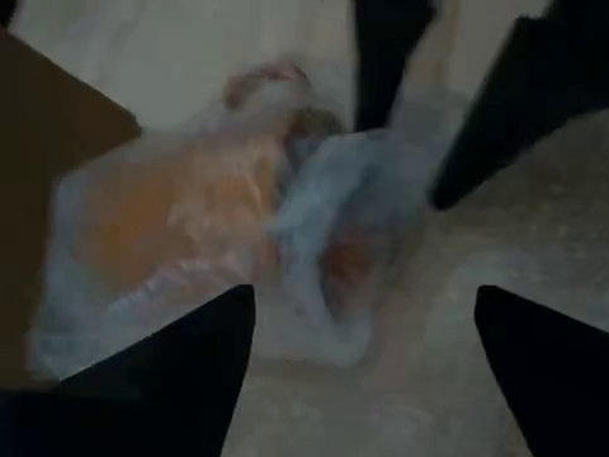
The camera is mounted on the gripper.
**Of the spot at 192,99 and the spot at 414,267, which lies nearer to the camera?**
spot at 414,267

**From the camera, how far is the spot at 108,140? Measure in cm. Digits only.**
28.2

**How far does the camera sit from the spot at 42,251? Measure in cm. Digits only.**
25.5

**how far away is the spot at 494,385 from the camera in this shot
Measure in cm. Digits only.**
15.9

